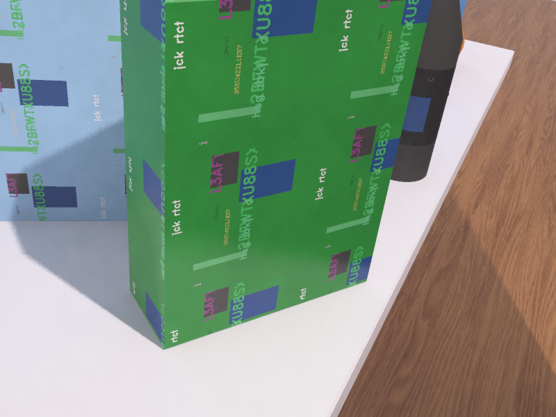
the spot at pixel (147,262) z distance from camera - 387 mm.
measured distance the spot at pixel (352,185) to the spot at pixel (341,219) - 26 mm.
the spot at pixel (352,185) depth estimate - 408 mm.
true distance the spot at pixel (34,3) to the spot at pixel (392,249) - 321 mm.
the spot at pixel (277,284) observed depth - 421 mm.
